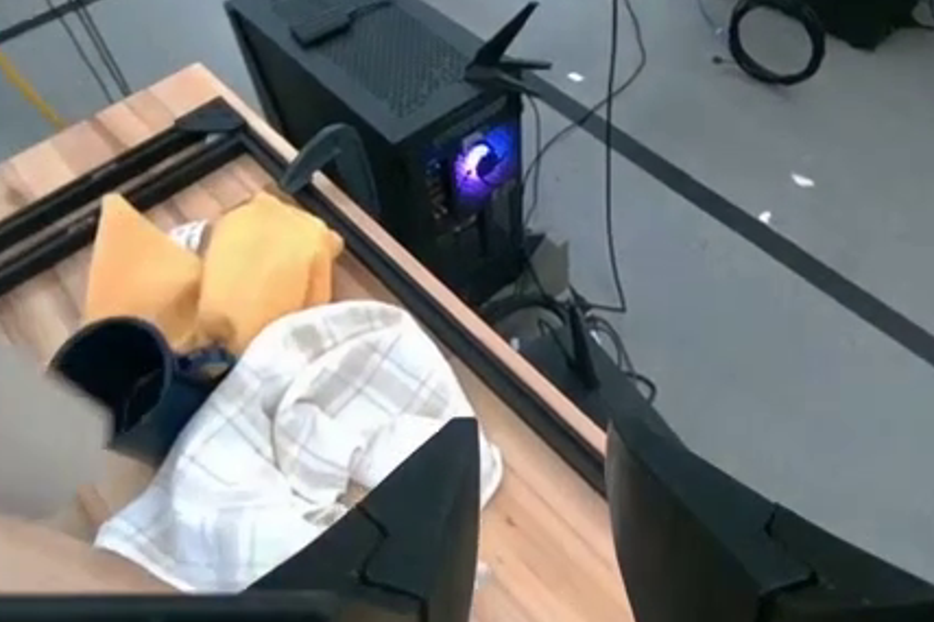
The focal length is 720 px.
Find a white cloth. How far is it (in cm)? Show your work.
Location: (339, 393)
Edge pixels: (129, 558), (422, 330)
Apparent size = sqrt((422 - 129)^2 + (558 - 330)^2) = 371 px
Physical size: about 27.2 cm
Depth = focal length * physical size / apparent size = 720 * 27.2 / 371 = 52.8 cm
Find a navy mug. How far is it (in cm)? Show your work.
Location: (149, 383)
Edge pixels: (77, 332), (191, 416)
Apparent size = sqrt((191 - 77)^2 + (416 - 332)^2) = 142 px
Physical size: about 10.6 cm
Depth = focal length * physical size / apparent size = 720 * 10.6 / 142 = 53.7 cm
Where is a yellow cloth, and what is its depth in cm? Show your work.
Location: (212, 295)
Edge pixels: (89, 267), (331, 277)
Apparent size = sqrt((331 - 89)^2 + (277 - 267)^2) = 242 px
Physical size: about 20.9 cm
Depth = focal length * physical size / apparent size = 720 * 20.9 / 242 = 62.2 cm
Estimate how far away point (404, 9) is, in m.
1.217
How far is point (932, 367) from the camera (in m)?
1.560
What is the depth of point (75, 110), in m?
2.199
